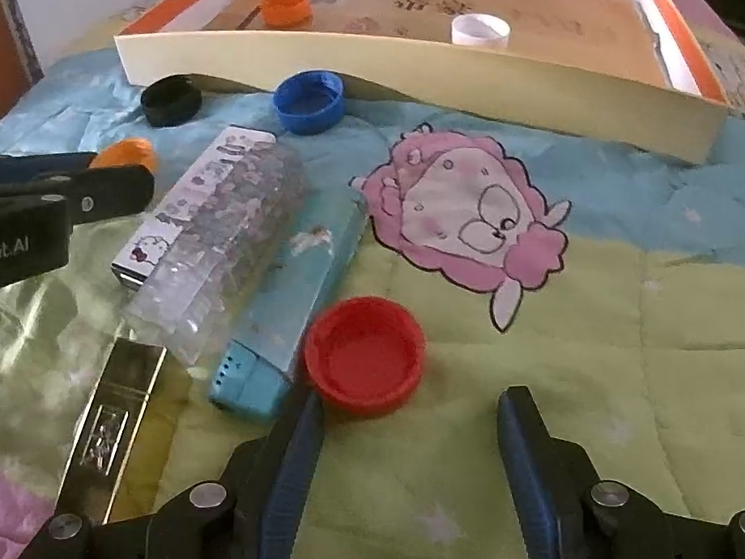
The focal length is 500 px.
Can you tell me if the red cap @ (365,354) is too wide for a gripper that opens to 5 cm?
nope

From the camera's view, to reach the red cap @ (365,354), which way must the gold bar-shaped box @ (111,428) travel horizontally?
right

